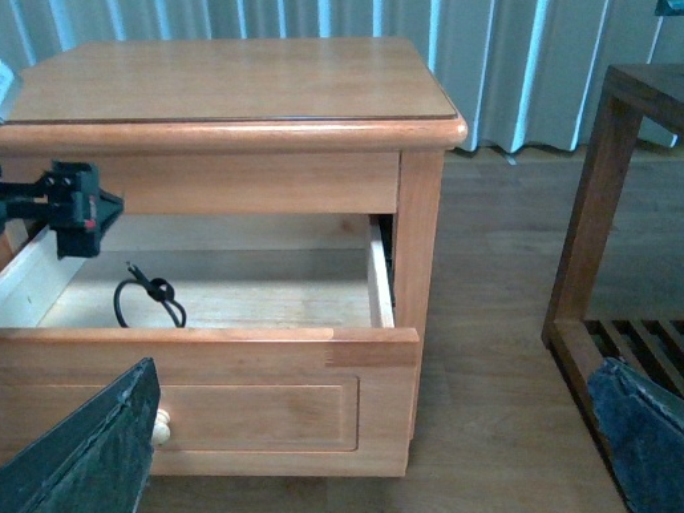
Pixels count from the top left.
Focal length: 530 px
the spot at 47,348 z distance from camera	0.34 meters
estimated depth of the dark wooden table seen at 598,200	0.75 meters
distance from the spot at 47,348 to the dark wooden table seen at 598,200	0.70 meters
